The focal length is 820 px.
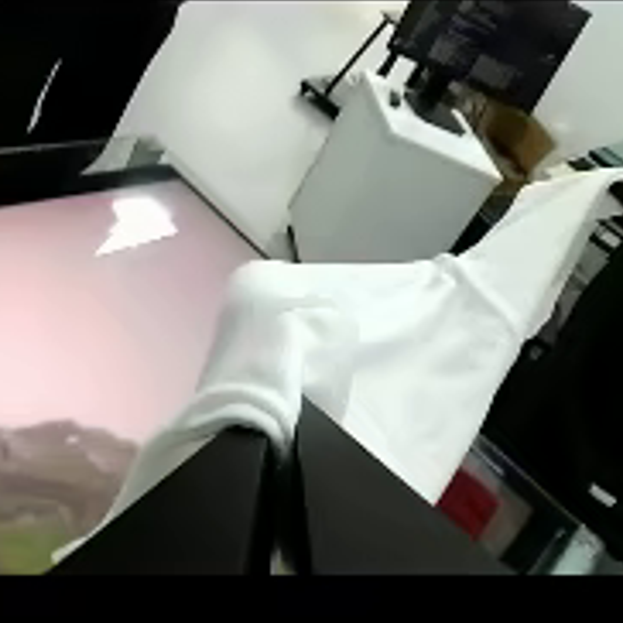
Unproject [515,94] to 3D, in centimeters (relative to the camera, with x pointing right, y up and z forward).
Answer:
(64.9, 69.4, 263.8)

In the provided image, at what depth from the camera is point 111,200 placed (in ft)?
4.208

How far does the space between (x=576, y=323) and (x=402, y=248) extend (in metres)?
1.143

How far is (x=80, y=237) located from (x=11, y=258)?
12.9 cm

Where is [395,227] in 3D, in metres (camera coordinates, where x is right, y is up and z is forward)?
(0.280, 0.281, 2.764)

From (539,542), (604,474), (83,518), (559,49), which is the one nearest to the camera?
(83,518)

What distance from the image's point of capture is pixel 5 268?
1038mm

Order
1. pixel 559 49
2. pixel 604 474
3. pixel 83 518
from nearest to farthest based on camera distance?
pixel 83 518 → pixel 604 474 → pixel 559 49

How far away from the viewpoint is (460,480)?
3.764 feet

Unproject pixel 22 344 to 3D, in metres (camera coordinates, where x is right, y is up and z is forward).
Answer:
(-0.343, -0.039, 0.962)

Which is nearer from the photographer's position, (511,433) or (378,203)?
(511,433)

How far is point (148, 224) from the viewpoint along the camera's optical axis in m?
1.281

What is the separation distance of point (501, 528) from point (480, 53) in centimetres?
177.2

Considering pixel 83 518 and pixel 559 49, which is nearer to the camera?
pixel 83 518

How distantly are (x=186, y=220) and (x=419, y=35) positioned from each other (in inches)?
56.31

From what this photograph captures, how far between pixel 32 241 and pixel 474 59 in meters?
1.827

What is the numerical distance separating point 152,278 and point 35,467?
0.401 metres

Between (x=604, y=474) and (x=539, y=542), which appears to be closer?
(x=539, y=542)

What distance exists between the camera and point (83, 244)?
1158 millimetres

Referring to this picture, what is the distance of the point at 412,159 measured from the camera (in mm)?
2608

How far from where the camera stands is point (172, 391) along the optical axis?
103.1 centimetres

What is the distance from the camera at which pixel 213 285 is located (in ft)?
4.085

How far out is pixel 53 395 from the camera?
3.046ft
